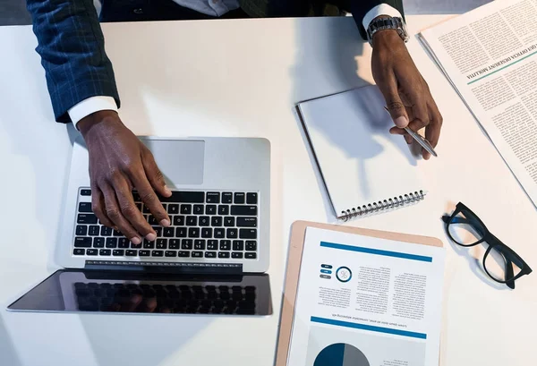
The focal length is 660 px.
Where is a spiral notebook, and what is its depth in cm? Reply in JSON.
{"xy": [360, 153], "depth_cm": 99.6}
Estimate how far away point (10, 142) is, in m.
0.998
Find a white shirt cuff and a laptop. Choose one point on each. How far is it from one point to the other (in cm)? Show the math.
White shirt cuff: at (91, 107), depth ≈ 96.7 cm
Laptop: at (180, 250), depth ≈ 93.6 cm
Offset across the image ≈ 24.5 cm
Depth offset = 96.7 - 93.6 = 3.1 cm
Distance = √(offset across the image² + depth offset²) = √(24.5² + 3.1²) = 24.7 cm
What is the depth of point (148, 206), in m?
0.935
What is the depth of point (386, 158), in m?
0.997
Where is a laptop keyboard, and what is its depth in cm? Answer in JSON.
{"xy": [185, 231], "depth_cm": 94.3}
